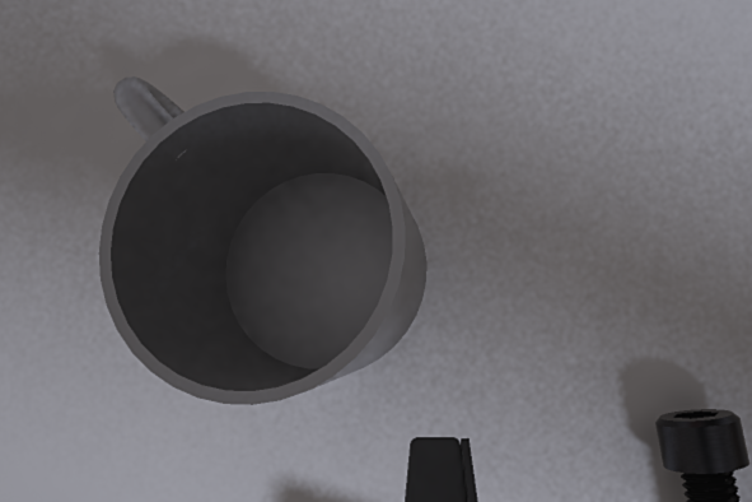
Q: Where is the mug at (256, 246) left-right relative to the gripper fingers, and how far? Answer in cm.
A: 9.6 centimeters to the left
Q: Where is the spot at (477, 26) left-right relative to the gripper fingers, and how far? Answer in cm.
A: 1.3 centimeters to the left
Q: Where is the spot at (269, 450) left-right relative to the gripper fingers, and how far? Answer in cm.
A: 8.9 centimeters to the left
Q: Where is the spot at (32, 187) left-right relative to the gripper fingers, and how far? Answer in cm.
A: 18.8 centimeters to the left
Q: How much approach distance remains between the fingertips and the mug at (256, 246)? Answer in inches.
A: roughly 5.4 inches
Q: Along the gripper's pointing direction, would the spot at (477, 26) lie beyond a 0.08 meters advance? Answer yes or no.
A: yes
